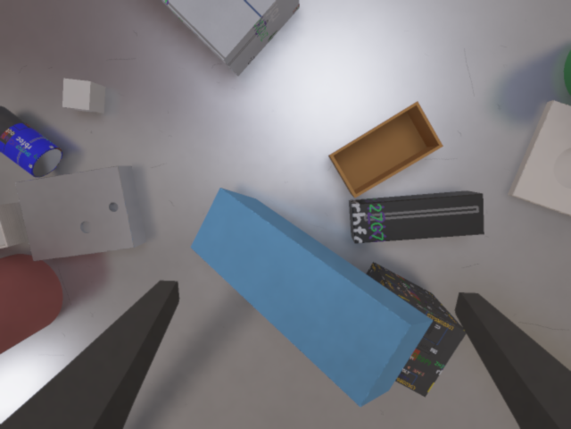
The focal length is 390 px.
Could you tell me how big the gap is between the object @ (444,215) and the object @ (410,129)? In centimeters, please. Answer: 0.5 centimetres
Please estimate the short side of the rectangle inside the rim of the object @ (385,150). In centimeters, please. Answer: 3.5 centimetres
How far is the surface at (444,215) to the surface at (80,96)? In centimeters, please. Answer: 31.5 centimetres
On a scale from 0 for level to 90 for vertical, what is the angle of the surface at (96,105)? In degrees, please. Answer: 90°
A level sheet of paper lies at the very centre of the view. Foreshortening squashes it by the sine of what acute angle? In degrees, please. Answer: 81°
